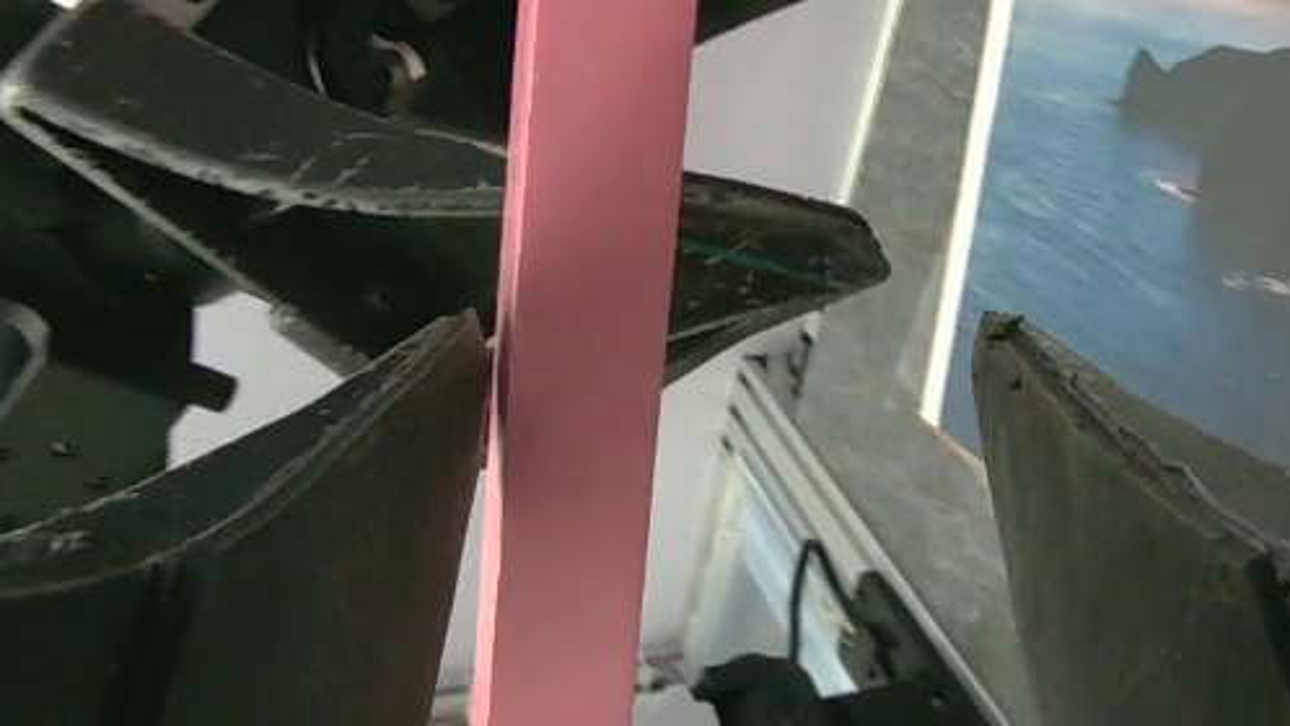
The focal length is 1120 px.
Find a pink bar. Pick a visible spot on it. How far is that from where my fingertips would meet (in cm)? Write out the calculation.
Where the fingertips would meet: at (728, 337), depth ≈ 15.0 cm
Pink bar: at (628, 149), depth ≈ 13.2 cm
Ahead = object depth - fingertip depth = 13.2 - 15.0 = -1.8 cm
Right of the fingertips ≈ -1.2 cm
Down from the fingertips ≈ -2.4 cm
Distance = sqrt(ahead^2 + right^2 + down^2) = sqrt((-1.8)^2 + (-1.2)^2 + (-2.4)^2) = 3.2 cm
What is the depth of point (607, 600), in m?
0.14
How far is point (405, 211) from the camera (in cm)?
16.1
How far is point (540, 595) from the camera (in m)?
0.14
